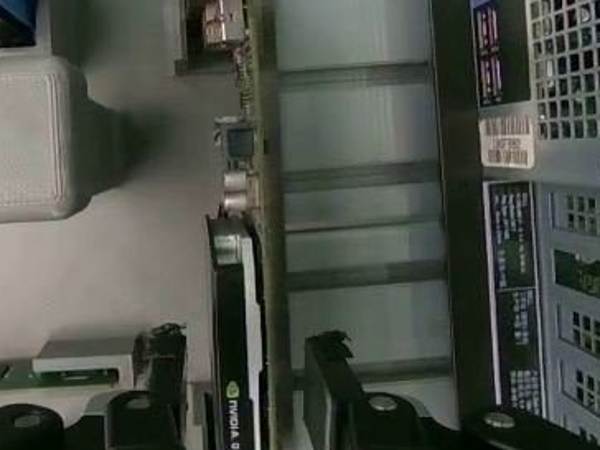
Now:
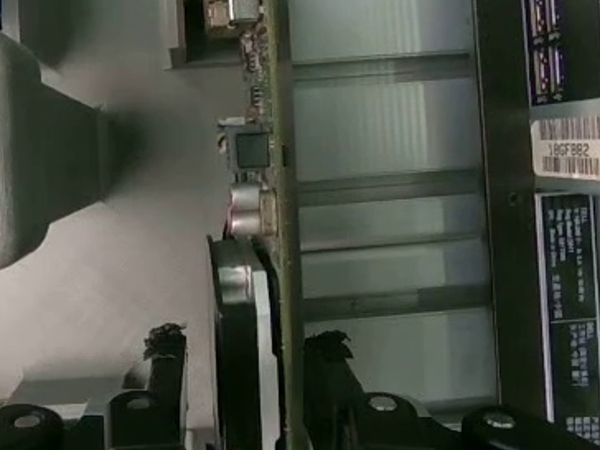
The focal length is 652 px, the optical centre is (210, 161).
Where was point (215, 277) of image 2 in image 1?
[211, 246]
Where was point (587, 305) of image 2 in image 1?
[527, 276]
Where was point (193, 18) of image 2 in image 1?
[194, 34]
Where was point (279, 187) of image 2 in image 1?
[261, 171]
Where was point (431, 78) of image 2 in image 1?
[397, 83]
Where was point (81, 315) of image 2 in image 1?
[98, 285]
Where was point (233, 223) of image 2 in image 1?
[226, 202]
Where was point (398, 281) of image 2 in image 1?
[369, 256]
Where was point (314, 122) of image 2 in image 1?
[297, 121]
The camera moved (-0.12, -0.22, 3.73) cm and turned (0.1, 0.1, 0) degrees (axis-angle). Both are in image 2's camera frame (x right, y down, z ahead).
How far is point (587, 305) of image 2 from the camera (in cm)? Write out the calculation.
Same point in image 1: (527, 276)
Lens distortion: small
Without the rotation = (527, 276) rotated by (-0.1, -0.1, 0) degrees = (526, 277)
Shift in x = 526 − 587 = -61 px
Pixels from centre = 526 − 210 = 316 px
Depth = (focal length × move right − pixels from centre × move ahead) / shift = (652 × (-0.12) − 316 × 3.73) / (-61) = (-78.24 − 1178.68) / (-61) = -1256.92 / (-61) = 20.6 cm
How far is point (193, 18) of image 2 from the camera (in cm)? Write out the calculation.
Same point in image 1: (194, 34)
Lens distortion: small
Without the rotation = (194, 34) rotated by (-0.1, -0.1, 0) degrees = (193, 35)
Shift in y = 35 − 18 = 17 px
Pixels from centre = 35 − 161 = -126 px
Depth = (focal length × move down − pixels from centre × move ahead) / shift = (652 × (-0.22) − (-126) × 3.73) / 17 = (-143.44 − (-469.98)) / 17 = 326.54 / 17 = 19.2 cm
